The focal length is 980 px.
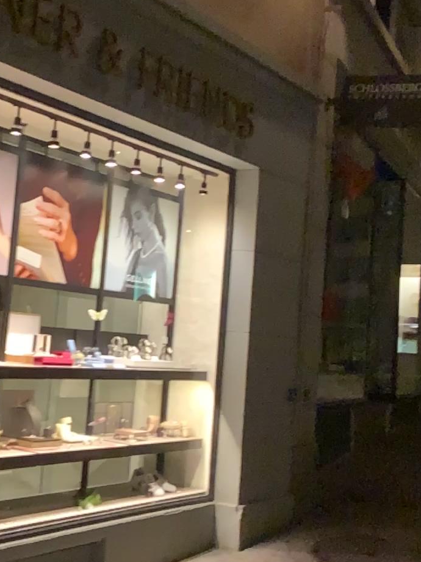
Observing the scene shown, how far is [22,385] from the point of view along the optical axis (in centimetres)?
496

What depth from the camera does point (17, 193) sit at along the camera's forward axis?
190 inches

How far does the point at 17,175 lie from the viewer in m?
4.84

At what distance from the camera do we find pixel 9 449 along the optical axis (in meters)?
4.61
